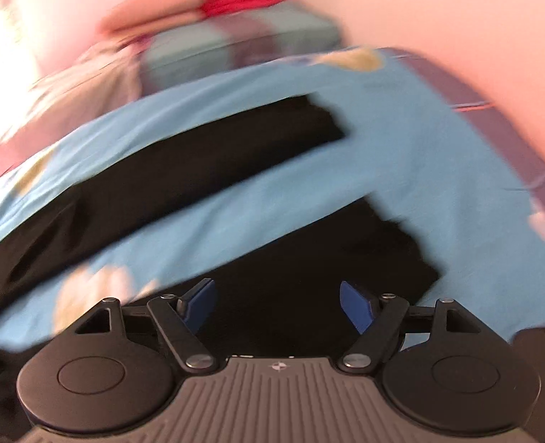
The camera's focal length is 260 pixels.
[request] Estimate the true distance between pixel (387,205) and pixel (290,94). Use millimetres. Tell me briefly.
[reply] About 208 millimetres, straight-line.
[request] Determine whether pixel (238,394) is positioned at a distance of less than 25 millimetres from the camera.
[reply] no
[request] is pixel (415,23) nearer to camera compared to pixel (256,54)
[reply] yes
